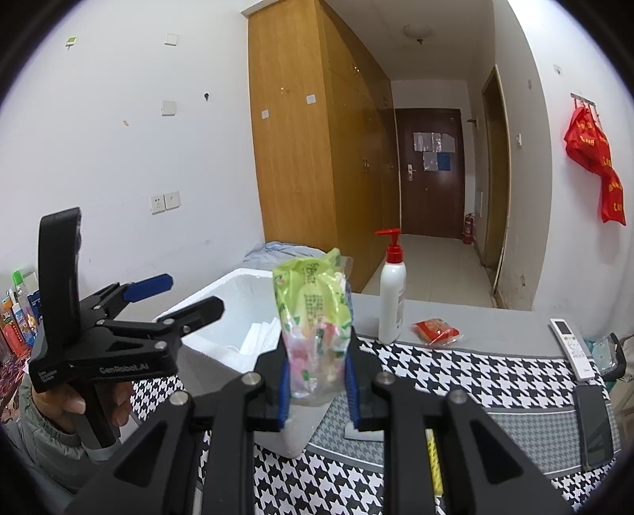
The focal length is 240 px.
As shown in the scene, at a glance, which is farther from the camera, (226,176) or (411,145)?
(411,145)

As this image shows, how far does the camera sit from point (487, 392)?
0.865ft

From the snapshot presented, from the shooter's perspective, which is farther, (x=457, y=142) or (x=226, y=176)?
(x=457, y=142)

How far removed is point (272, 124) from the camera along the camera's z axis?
1.42 m

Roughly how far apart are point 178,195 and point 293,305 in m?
1.31

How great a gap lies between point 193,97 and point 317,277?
1534 mm

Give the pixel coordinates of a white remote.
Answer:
(572,349)

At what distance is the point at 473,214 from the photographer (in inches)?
119.53

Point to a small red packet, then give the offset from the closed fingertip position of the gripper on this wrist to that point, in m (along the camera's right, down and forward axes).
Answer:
[436,330], offset (0.213, 0.073, 0.262)

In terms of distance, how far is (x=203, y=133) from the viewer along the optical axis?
115.5cm

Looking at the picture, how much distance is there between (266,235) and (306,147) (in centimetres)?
73.5

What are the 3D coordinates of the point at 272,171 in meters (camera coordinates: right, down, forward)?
(-0.310, -0.679, 1.568)

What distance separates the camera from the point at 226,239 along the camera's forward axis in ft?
4.83

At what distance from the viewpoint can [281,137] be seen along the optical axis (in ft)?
4.70

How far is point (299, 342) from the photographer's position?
99 mm

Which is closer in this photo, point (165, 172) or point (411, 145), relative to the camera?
point (165, 172)

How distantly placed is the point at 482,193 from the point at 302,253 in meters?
2.48

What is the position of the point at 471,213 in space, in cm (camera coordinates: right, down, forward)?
(234.5, -86.2, 309.4)

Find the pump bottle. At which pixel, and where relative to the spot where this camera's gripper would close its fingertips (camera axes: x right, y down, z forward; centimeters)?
[392,300], offset (12.0, 1.3, 24.9)

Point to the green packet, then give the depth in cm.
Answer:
(312, 312), 11.0 cm

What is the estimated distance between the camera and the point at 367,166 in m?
2.00
